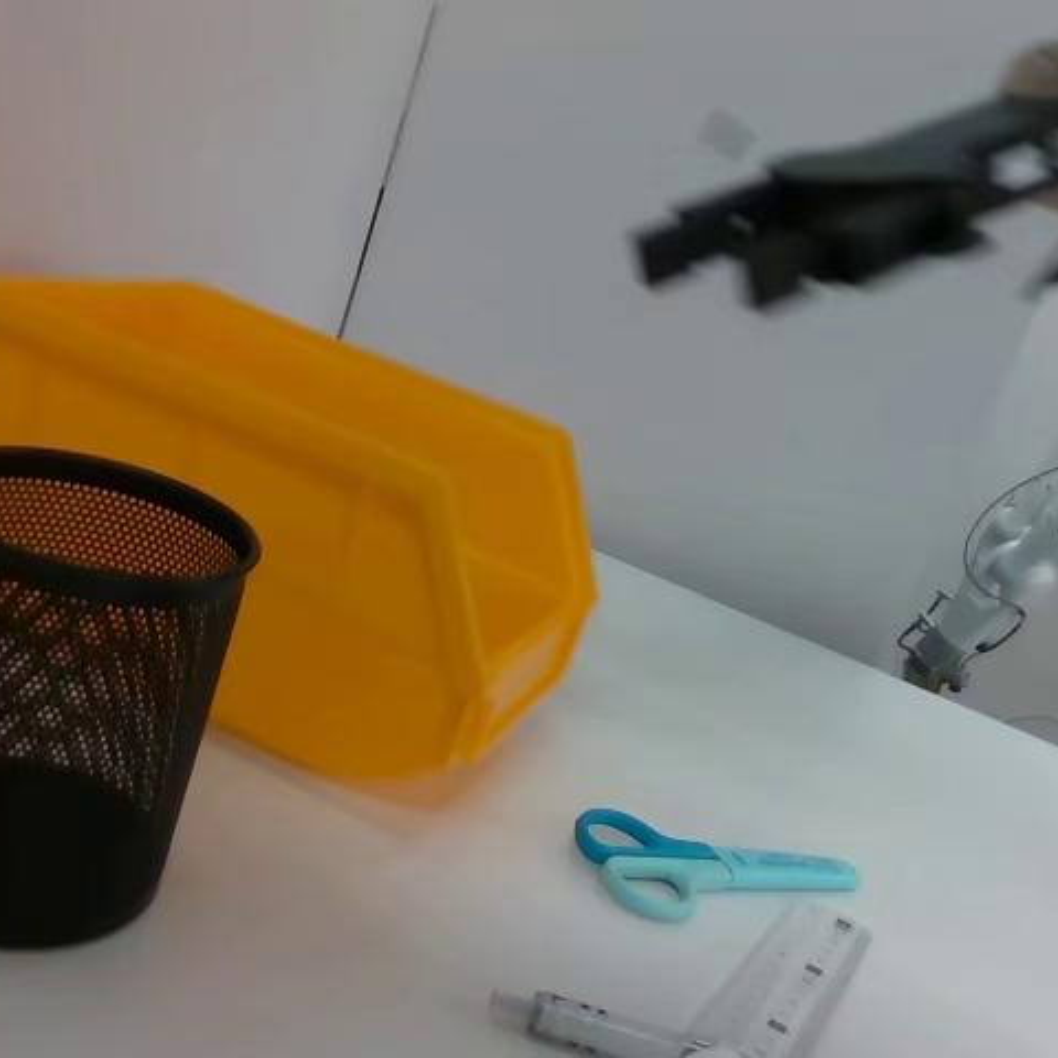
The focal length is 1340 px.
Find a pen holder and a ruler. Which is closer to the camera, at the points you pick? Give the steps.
Pen holder: at (51, 686), depth ≈ 31.0 cm
Ruler: at (790, 979), depth ≈ 41.9 cm
Compare the depths: 31.0 < 41.9
Closer: pen holder
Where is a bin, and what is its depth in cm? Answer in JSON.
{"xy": [329, 554], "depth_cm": 42.6}
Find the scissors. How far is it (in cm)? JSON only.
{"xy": [702, 867], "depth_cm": 46.6}
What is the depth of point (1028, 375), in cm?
220.5
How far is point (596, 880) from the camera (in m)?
0.45
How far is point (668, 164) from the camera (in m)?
0.80
